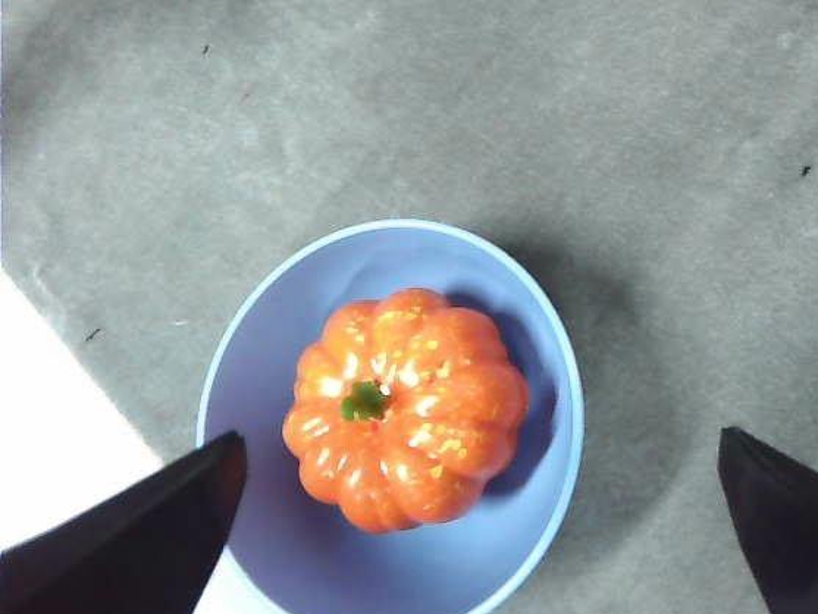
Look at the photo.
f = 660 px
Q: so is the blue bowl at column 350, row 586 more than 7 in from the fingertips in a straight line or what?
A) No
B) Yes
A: A)
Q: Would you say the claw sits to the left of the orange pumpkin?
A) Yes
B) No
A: B)
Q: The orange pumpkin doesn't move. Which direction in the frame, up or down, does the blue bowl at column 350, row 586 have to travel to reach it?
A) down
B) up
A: B)
